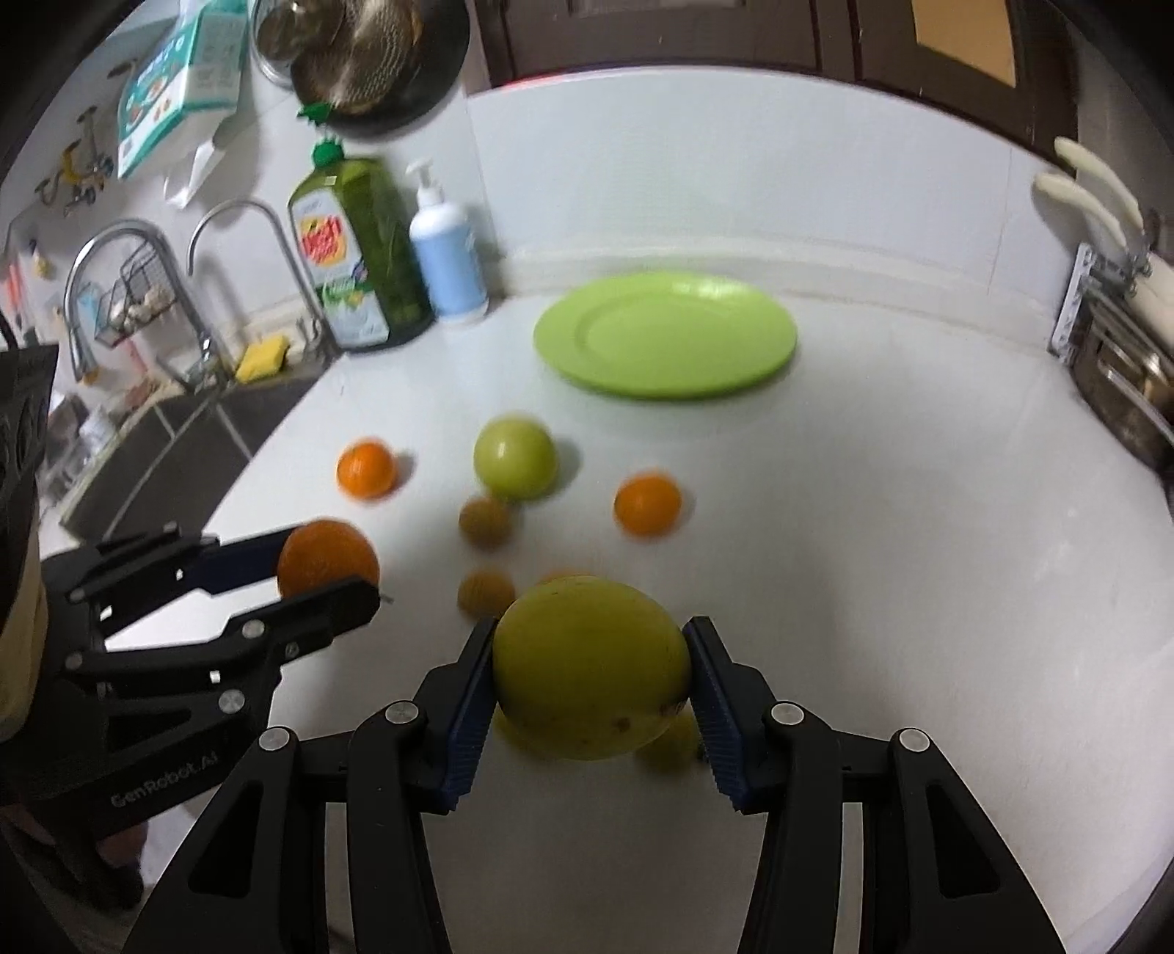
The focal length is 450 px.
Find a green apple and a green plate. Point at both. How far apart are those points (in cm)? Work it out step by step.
Green apple: at (515, 459), depth ≈ 23.5 cm
Green plate: at (670, 336), depth ≈ 36.4 cm
Difference across the image ≈ 16.0 cm
Depth difference = 36.4 - 23.5 = 12.9 cm
Distance = √(difference across the image² + depth difference²) = √(16.0² + 12.9²) = 20.6 cm
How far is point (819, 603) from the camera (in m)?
0.195
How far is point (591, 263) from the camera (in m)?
0.439
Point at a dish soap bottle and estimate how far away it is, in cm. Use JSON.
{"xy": [348, 216], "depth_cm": 31.5}
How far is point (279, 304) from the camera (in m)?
0.530
